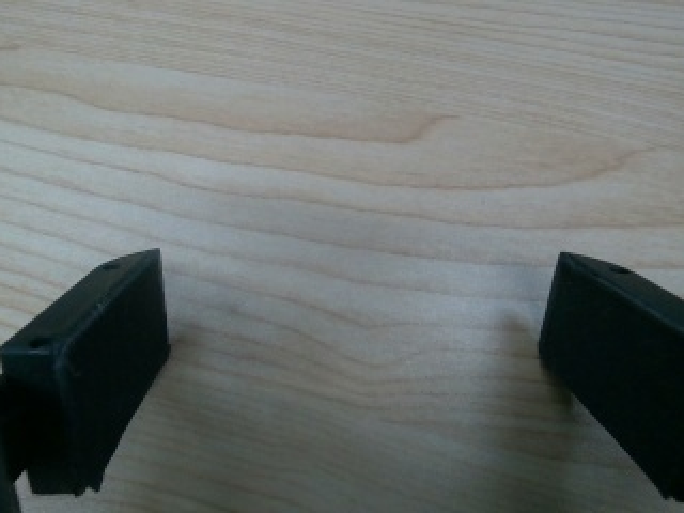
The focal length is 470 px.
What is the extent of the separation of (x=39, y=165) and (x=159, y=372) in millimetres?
69

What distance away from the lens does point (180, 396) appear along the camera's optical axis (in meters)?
0.094

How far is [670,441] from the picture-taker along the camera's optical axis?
6.6 cm

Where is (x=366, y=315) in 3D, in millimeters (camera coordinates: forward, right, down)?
(105, 5, 13)

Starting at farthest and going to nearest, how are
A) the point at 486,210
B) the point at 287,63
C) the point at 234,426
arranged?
the point at 287,63, the point at 486,210, the point at 234,426

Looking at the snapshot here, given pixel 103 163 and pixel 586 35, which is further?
pixel 586 35

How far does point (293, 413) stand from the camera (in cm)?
9.4

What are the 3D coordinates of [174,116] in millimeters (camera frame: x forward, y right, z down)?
(128, -48, -40)

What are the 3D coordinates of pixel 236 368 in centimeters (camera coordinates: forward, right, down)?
(9.7, -2.3, 2.4)

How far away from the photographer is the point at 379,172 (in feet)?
0.404

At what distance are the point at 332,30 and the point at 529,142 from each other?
0.070 meters

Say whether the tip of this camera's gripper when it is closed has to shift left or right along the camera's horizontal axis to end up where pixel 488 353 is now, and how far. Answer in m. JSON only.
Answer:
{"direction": "right", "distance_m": 0.031}

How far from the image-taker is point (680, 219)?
122 millimetres

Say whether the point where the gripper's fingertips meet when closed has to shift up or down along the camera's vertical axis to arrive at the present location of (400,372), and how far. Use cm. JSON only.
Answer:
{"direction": "down", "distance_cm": 1.8}

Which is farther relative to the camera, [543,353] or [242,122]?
[242,122]

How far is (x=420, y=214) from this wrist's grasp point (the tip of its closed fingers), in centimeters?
2.6

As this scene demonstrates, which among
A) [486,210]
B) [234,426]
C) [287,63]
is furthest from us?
[287,63]

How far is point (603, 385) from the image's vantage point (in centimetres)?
7.7

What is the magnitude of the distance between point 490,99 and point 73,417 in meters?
0.130

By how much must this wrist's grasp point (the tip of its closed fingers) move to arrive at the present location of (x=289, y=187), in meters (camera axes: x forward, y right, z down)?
(0.007, -0.014, -0.024)

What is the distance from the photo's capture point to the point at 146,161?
121 mm

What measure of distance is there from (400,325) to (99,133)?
9.7 centimetres

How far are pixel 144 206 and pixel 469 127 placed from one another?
3.55 inches

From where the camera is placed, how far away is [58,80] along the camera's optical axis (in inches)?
5.23

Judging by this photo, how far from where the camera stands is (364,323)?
0.104 metres

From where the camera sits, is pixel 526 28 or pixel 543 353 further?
pixel 526 28

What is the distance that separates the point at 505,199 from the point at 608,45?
7.3 centimetres
